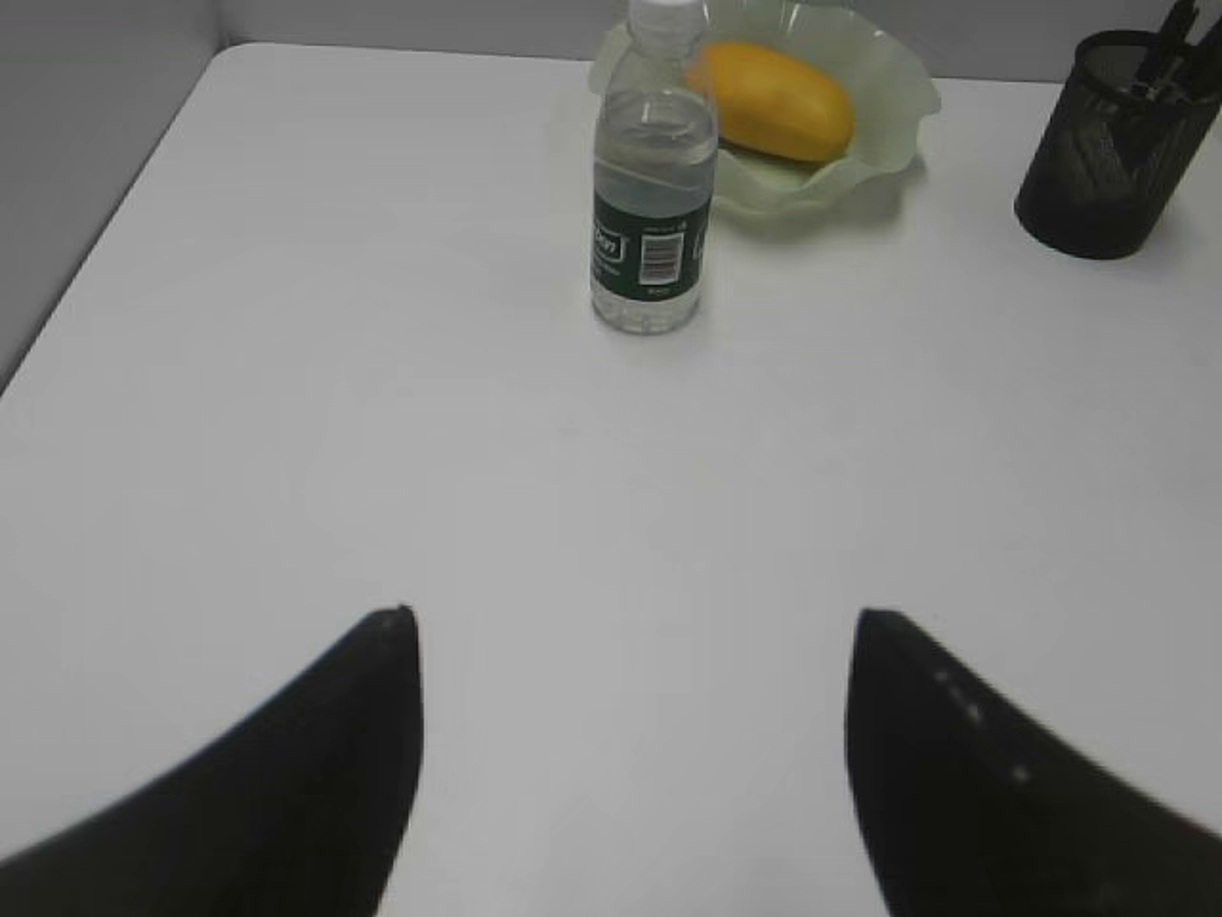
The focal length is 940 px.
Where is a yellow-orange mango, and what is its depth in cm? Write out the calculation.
Position in the image: (774, 100)
Edges: (762, 154), (788, 57)
Size in the image = sqrt((788 - 762)**2 + (154 - 57)**2) = 100 px
Actual size ~ 6.1 cm
Depth = focal length * actual size / size in the image = 940 * 6.1 / 100 = 57.3 cm
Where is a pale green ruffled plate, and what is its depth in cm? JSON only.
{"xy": [888, 134], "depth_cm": 59.3}
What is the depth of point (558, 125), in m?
0.64
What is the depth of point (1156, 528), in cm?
43.3
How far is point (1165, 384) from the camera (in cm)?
49.5
